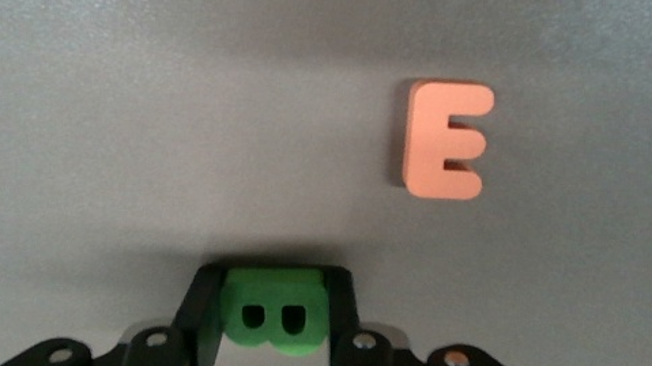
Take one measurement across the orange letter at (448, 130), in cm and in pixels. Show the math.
True size ≈ 3.2 cm
Endpoints: (443, 198), (453, 82)
Size in pixels = sqrt((453 - 443)^2 + (198 - 82)^2) = 116 px
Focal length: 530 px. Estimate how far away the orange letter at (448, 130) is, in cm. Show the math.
Depth = focal length * true size / size in pixels = 530 * 3.2 / 116 = 14.6 cm
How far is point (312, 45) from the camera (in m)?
0.143
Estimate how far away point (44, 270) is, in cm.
15.9
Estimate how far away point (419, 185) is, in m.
0.144
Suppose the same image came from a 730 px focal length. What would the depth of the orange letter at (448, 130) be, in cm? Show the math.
Depth = focal length * true size / size in pixels = 730 * 3.2 / 116 = 20.1 cm
